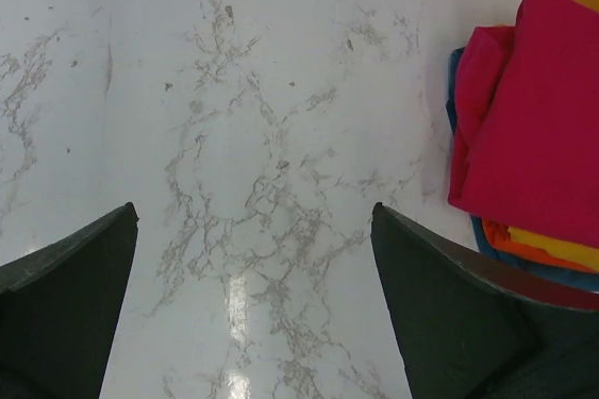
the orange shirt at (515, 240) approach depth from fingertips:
10 cm
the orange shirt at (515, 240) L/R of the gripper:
right
